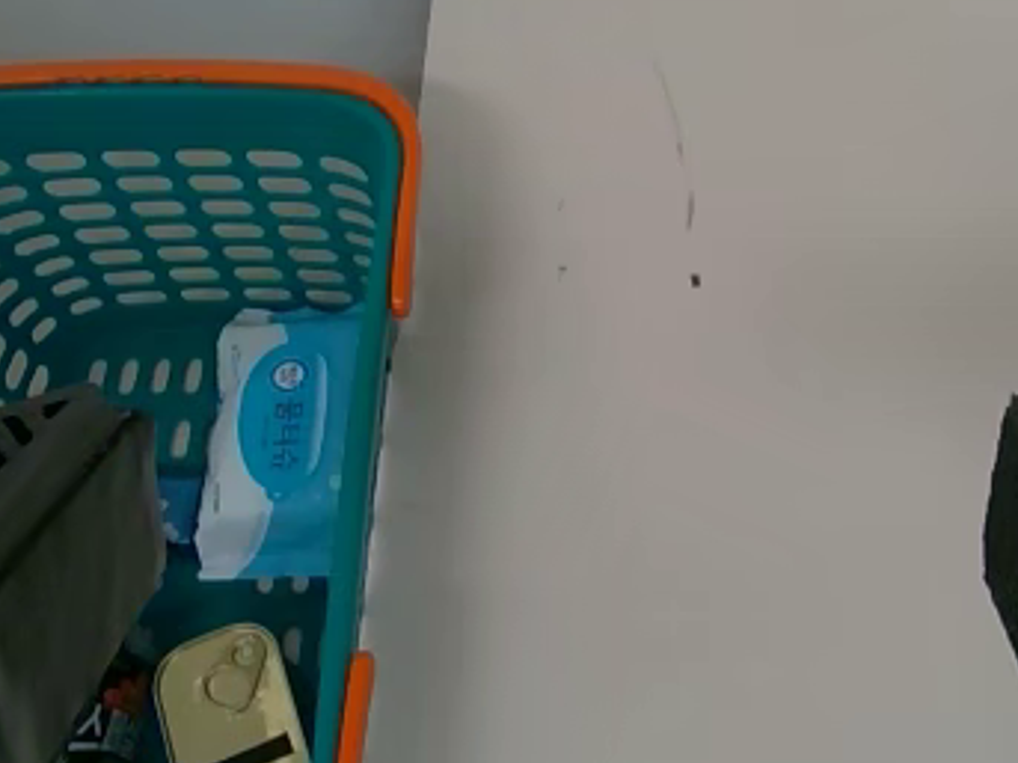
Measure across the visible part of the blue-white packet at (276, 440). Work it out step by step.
True span ≈ 13.4 cm
Edge pixels: (261, 578), (291, 313)
Apparent span = √((291 − 261)² + (578 − 313)²) = 267 px
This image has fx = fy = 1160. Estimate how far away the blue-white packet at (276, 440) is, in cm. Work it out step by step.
Depth = focal length × true span ÷ apparent span = 1160 × 13.4 ÷ 267 = 58.2 cm
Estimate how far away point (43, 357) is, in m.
0.61
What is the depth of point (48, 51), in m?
0.70
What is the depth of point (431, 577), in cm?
44.5
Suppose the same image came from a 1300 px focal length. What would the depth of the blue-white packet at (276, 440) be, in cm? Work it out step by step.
Depth = focal length × true span ÷ apparent span = 1300 × 13.4 ÷ 267 = 65.2 cm
